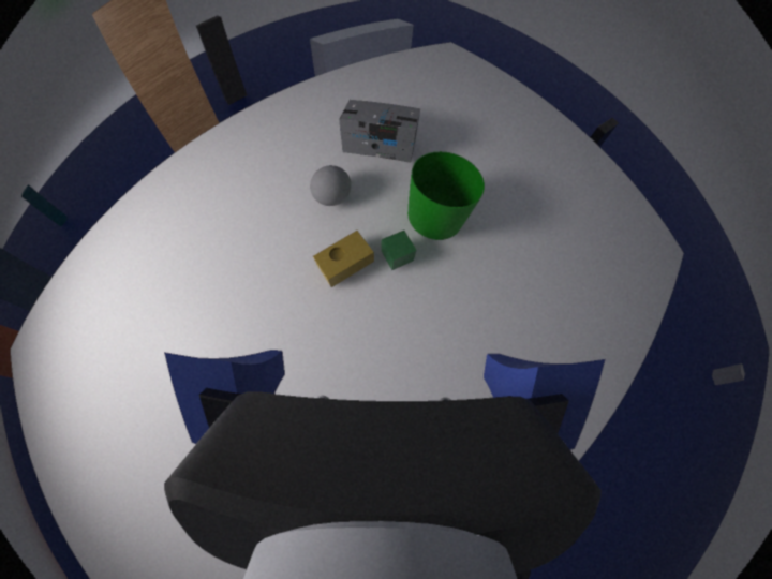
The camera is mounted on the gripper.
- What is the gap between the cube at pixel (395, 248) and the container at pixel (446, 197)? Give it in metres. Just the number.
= 0.028
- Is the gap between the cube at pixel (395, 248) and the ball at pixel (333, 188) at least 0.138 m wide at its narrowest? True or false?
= False.
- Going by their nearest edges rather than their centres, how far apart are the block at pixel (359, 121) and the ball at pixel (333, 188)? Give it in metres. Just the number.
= 0.078
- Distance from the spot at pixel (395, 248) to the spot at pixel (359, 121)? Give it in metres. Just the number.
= 0.232
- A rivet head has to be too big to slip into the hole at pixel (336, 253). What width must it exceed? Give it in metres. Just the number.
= 0.022
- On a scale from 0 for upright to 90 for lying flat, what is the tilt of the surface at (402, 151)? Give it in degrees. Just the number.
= 0
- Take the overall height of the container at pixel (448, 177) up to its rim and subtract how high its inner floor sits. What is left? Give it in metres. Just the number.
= 0.092
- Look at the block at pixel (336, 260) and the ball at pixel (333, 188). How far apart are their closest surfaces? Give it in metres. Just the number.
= 0.062
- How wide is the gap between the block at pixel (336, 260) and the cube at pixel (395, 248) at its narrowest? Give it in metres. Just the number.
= 0.017
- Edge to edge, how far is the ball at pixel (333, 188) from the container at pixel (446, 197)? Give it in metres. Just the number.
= 0.093
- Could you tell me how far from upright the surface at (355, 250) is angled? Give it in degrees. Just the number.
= 90
